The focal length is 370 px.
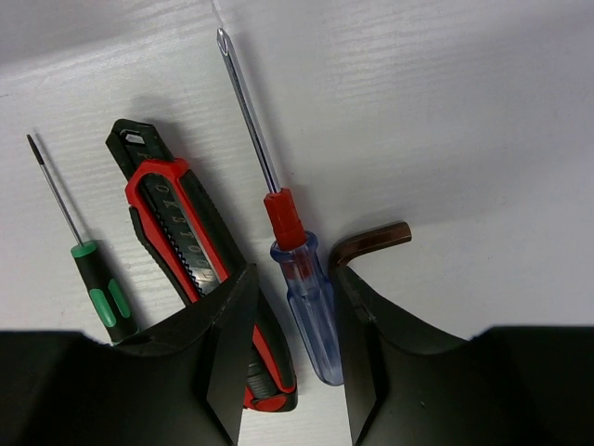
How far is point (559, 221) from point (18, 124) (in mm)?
230

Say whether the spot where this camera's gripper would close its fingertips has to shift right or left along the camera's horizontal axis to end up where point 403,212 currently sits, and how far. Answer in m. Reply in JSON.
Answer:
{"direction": "right", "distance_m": 0.047}

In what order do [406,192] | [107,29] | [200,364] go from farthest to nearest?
[406,192]
[107,29]
[200,364]

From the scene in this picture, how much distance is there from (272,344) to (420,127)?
116mm

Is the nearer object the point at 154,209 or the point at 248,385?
the point at 154,209

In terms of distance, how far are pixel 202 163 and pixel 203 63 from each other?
0.038 metres

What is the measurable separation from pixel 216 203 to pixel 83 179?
0.056 m

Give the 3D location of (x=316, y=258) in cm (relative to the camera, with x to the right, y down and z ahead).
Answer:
(1.0, 1.6, 15.7)

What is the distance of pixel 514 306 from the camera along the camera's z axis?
17.8 cm

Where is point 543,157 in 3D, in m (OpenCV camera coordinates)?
(0.102, -0.026, 0.148)

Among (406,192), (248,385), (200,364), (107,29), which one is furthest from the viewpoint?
(248,385)

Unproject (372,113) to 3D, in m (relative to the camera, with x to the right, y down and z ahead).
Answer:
(0.030, -0.041, 0.141)

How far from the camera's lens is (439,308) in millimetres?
179

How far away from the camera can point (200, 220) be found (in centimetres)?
14.4

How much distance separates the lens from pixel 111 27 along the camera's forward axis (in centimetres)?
12.8

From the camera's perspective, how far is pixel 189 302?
0.522 ft

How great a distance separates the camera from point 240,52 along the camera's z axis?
0.433ft

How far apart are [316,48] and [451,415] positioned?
124 millimetres

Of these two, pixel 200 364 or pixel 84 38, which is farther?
pixel 84 38

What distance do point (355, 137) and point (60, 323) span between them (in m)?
0.171

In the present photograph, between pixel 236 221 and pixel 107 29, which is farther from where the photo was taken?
pixel 236 221

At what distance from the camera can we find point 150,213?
143mm

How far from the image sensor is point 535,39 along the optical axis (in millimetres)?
130

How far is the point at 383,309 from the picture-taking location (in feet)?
0.306

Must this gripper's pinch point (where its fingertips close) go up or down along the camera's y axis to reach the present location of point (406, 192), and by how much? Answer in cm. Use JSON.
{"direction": "up", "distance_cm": 3.3}

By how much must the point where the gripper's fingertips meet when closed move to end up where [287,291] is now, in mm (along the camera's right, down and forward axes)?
(-3, 10, 15)

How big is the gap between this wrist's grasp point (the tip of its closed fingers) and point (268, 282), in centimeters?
2.7
